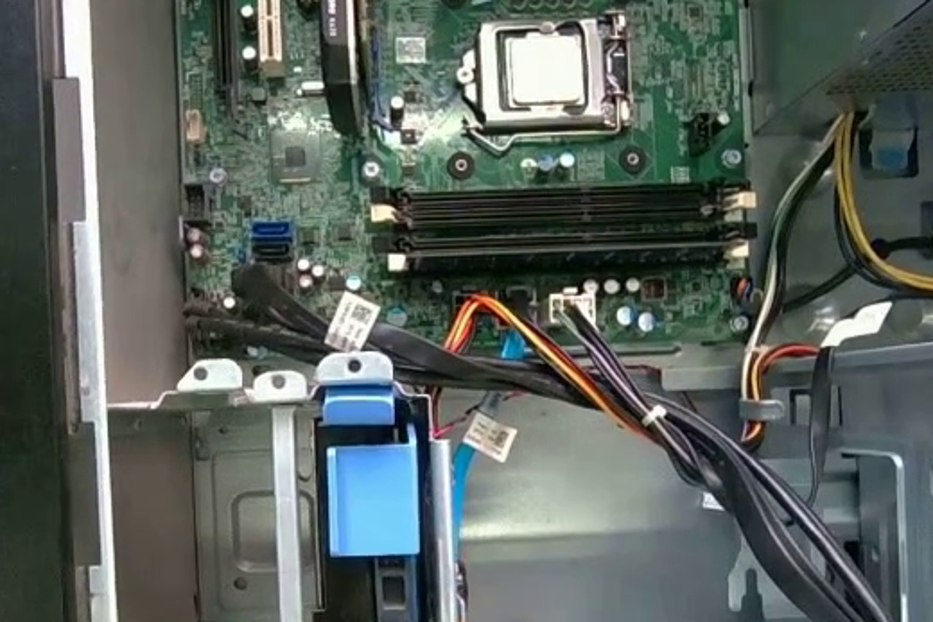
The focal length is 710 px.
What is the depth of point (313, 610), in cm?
17.3
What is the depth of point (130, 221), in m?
0.233
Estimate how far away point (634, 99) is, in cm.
30.7
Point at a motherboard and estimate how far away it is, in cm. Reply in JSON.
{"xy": [408, 144], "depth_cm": 30.5}
